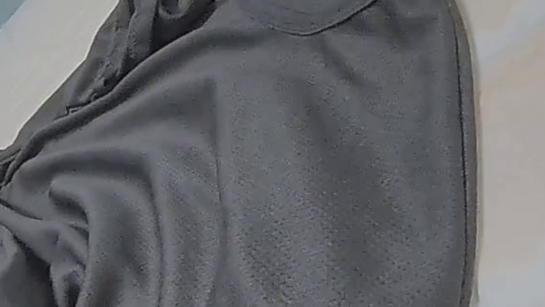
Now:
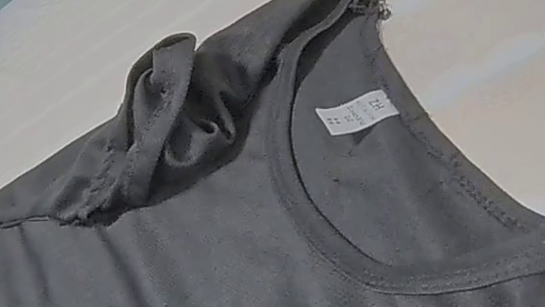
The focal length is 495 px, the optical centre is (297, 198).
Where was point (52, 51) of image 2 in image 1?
[71, 20]
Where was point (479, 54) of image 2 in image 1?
out of view
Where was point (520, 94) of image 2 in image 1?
out of view
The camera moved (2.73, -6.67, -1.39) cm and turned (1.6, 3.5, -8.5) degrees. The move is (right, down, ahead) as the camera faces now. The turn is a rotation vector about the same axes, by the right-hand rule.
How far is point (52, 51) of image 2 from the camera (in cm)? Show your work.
Same point in image 1: (71, 20)
Lens distortion: too large to triangulate
Estimated depth ≈ 59.6 cm
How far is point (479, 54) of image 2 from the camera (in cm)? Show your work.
Same point in image 1: out of view, so can't triangulate
Estimated depth ≈ 20.5 cm
